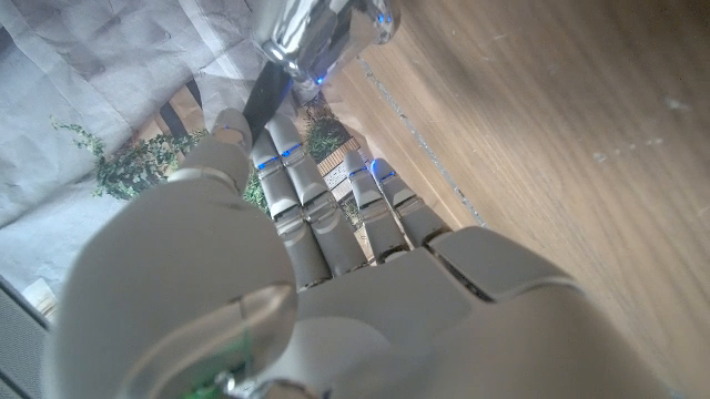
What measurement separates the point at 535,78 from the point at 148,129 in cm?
68.6

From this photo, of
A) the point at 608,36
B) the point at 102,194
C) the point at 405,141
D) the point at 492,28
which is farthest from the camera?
the point at 102,194

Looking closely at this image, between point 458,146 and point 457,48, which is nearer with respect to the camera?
point 457,48

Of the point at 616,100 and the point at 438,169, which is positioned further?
the point at 438,169

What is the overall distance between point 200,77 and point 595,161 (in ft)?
2.187

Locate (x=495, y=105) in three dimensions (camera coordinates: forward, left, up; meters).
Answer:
(0.150, -0.088, 0.055)

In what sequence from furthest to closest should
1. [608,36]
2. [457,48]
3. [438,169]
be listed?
[438,169], [457,48], [608,36]

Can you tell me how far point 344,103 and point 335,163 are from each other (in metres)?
0.121

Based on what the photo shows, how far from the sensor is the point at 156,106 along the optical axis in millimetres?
553

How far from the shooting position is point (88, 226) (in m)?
0.549

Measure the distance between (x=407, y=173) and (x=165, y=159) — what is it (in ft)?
1.659

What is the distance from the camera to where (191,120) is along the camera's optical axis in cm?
53.6

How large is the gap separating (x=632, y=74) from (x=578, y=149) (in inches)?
1.71

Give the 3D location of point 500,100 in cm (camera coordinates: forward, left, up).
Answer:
(14.2, -8.7, 5.5)

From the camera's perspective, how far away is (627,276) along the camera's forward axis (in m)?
0.152

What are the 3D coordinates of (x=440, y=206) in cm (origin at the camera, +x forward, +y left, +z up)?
(43.9, -16.2, -0.2)

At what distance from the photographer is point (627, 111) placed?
0.303 feet

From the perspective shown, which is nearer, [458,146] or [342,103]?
[458,146]

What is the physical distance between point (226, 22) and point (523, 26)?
0.604 meters

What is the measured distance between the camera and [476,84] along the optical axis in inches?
5.96

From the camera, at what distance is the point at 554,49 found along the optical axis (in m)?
0.099

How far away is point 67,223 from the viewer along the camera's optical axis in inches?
21.34

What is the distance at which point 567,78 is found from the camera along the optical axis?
0.336ft
